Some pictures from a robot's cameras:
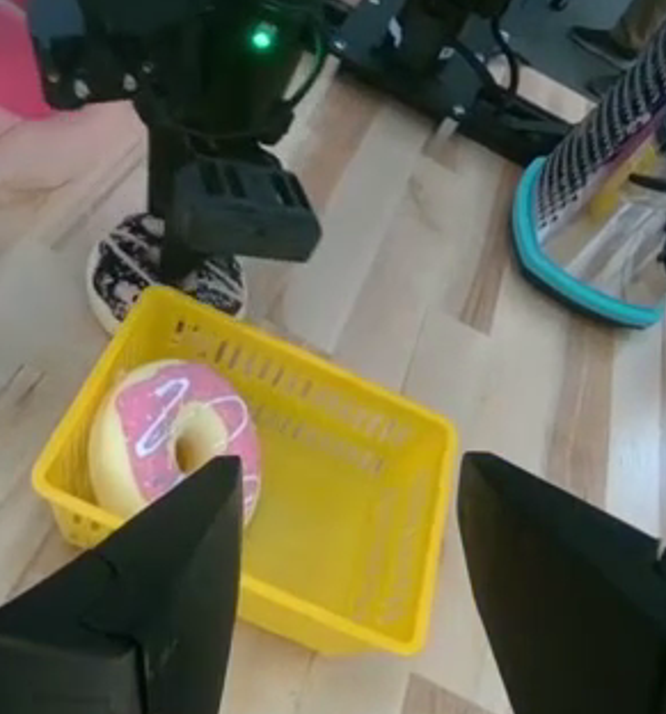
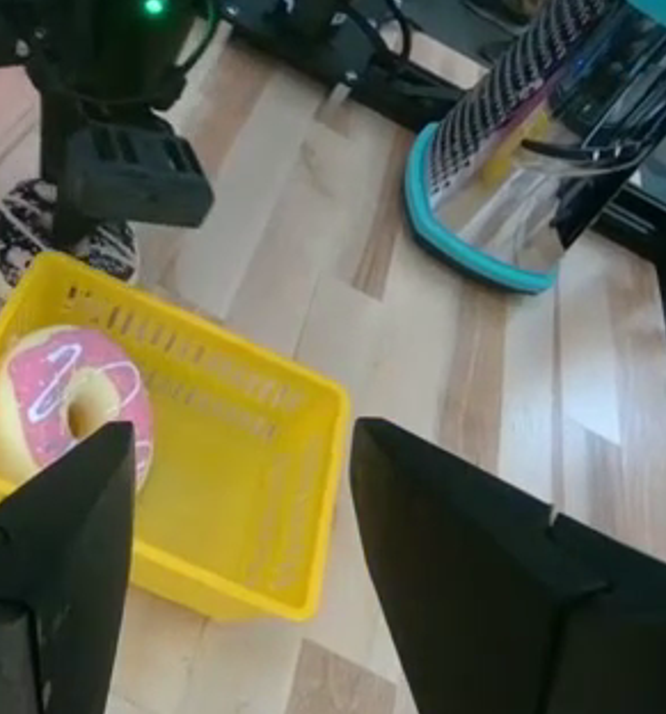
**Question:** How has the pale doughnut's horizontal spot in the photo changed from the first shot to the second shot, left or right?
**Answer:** left

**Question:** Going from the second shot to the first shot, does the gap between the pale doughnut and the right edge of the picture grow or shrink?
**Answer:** shrink

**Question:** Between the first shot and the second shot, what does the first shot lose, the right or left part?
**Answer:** right

